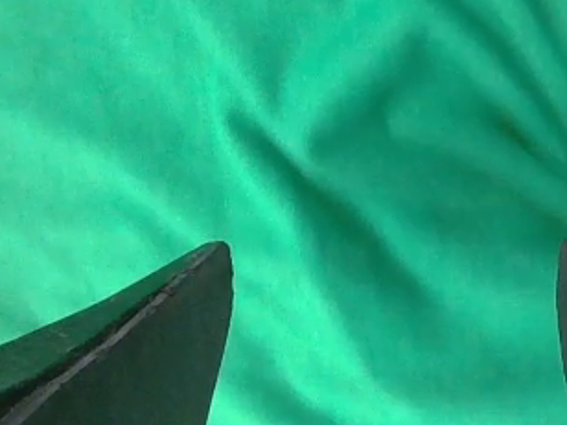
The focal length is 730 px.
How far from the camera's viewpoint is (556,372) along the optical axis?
0.186 meters

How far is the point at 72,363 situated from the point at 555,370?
136 millimetres

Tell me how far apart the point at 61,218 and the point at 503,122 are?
0.432 ft

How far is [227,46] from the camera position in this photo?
0.185 meters

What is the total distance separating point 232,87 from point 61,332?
0.320 ft

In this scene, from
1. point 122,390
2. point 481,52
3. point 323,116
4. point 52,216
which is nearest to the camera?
point 122,390

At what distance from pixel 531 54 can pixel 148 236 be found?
11.9cm

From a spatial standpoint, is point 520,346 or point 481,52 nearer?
point 481,52

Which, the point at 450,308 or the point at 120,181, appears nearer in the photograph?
the point at 450,308

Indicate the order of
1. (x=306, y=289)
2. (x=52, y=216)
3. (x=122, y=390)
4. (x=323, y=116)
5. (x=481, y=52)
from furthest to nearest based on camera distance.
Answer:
(x=52, y=216), (x=306, y=289), (x=323, y=116), (x=481, y=52), (x=122, y=390)

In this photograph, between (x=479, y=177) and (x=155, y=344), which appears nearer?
(x=155, y=344)

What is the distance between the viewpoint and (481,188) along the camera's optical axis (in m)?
0.174

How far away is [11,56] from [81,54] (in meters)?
0.022

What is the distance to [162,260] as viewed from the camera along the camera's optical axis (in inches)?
8.62

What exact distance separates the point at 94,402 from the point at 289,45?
0.353 ft

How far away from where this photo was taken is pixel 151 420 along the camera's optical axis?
113mm

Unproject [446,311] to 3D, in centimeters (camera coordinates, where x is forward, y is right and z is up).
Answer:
(19.1, 4.4, -2.7)

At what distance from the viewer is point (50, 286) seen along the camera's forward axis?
0.238m

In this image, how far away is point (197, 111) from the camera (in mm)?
195

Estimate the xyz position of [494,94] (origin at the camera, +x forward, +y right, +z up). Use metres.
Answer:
(0.164, 0.049, 0.028)

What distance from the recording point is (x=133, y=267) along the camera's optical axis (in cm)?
22.4

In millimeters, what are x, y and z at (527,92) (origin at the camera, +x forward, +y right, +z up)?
(161, 57, 28)

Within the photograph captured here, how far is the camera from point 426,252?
0.186 meters
